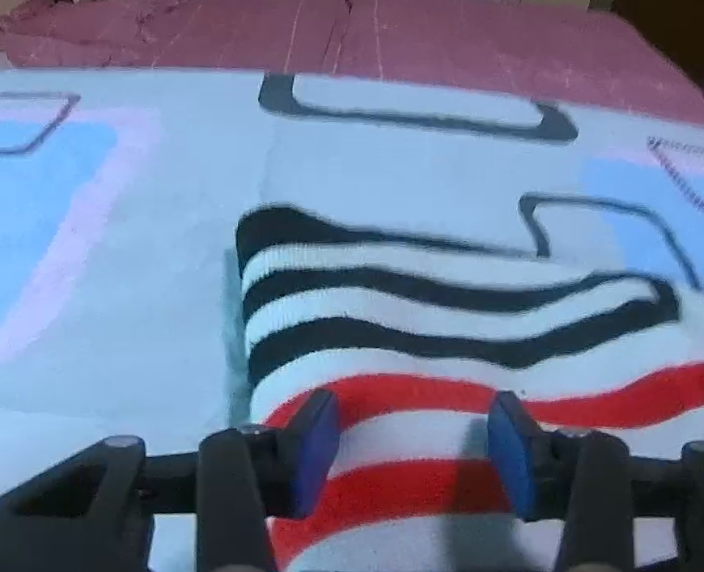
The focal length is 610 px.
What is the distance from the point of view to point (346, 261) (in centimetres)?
23.7

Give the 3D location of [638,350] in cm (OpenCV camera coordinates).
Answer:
(10.6, 2.5, 20.4)

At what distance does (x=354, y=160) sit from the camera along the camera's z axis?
37.2cm

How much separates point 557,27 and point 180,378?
1.74m

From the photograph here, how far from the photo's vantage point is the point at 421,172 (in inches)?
14.47

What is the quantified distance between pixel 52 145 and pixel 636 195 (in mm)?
396

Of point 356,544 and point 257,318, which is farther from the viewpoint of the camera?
point 257,318

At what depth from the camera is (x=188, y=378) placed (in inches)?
8.81

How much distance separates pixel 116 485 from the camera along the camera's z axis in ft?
0.28

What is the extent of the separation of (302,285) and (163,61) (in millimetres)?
1182

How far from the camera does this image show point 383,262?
0.24 m

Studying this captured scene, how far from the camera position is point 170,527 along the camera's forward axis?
17.1cm

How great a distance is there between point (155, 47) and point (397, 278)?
1284 millimetres

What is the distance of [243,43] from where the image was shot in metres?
1.34

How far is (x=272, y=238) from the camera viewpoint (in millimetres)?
247

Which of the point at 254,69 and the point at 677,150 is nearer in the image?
the point at 677,150

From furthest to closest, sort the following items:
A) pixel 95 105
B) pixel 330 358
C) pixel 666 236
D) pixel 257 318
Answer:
pixel 95 105
pixel 666 236
pixel 257 318
pixel 330 358

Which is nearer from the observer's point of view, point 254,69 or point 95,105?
point 95,105

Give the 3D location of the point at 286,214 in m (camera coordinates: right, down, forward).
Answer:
(-0.029, -0.031, 0.263)

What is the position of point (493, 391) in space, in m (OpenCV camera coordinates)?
(0.043, 0.033, 0.179)

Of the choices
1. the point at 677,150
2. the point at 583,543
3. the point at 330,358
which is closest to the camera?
the point at 583,543

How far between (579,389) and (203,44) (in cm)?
135.2

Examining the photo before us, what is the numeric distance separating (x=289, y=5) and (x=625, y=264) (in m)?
1.56
